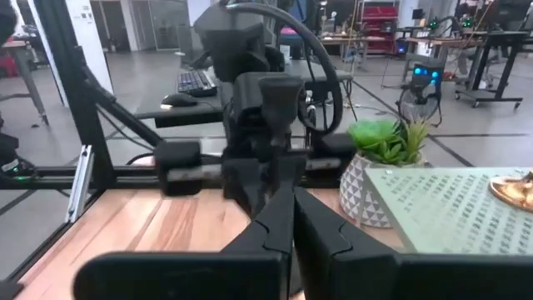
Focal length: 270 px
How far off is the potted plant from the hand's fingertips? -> Approximately 15.6 inches
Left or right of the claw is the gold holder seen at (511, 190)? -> Right
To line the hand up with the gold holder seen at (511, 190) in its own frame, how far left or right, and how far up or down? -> Right 10.0 inches, down 3.4 inches
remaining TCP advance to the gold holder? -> Approximately 6.4 inches
